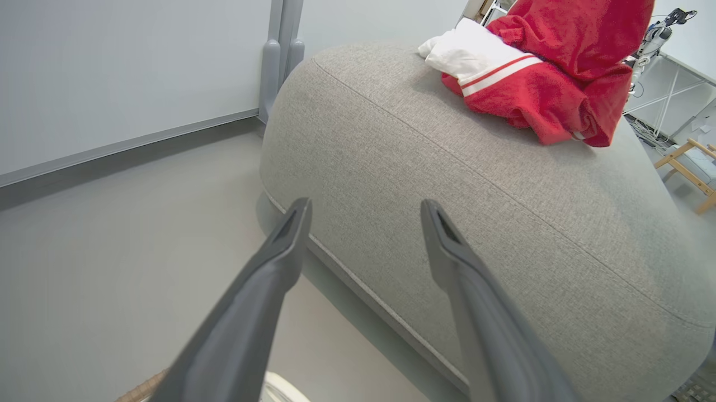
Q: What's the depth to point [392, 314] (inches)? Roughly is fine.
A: 14 inches
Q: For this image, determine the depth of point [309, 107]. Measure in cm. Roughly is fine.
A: 32 centimeters
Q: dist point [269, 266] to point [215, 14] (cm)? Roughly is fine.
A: 52 centimeters
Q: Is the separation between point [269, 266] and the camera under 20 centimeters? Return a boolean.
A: True
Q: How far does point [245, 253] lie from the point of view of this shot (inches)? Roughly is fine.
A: 18 inches
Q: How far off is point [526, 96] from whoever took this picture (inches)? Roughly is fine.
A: 10 inches
